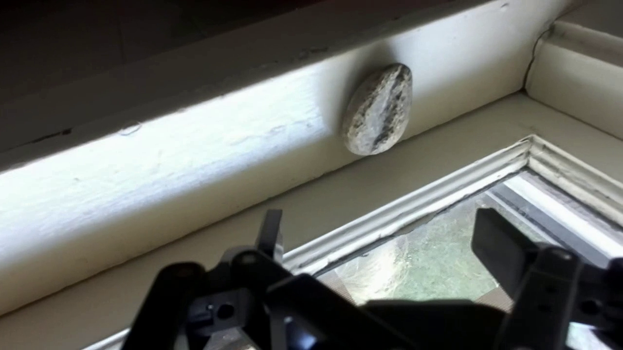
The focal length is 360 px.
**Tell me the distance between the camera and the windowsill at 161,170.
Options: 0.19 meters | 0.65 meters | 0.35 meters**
0.19 meters

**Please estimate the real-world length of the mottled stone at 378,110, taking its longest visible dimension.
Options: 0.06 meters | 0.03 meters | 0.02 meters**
0.06 meters

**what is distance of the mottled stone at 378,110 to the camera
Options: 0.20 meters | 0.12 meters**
0.20 meters

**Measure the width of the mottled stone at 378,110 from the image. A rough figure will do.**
0.04 meters.

